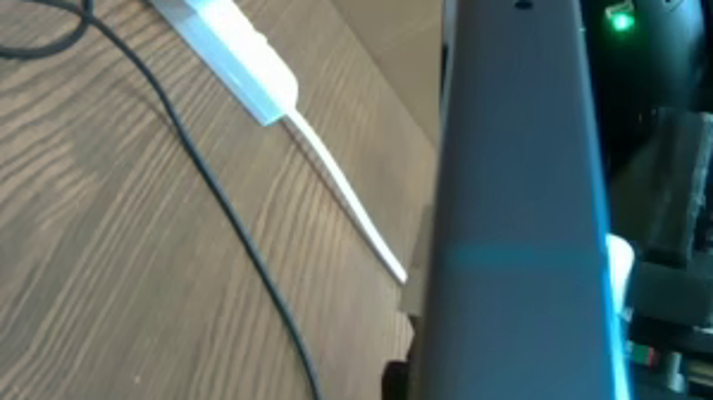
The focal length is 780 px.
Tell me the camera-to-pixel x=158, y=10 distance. 54.4 cm
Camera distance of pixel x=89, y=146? 42.1 cm
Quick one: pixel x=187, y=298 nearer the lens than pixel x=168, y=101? yes
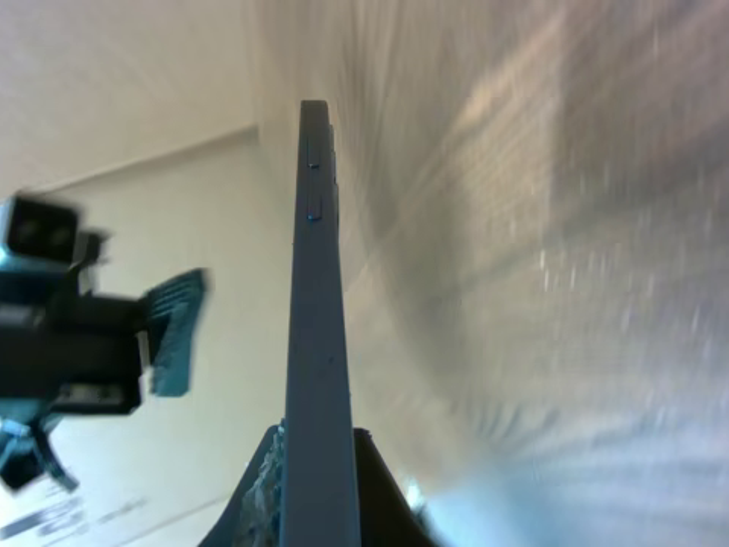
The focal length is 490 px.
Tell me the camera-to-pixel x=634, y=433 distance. 23.0 cm
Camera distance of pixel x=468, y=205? 28.5 cm
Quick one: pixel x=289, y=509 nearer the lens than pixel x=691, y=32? yes
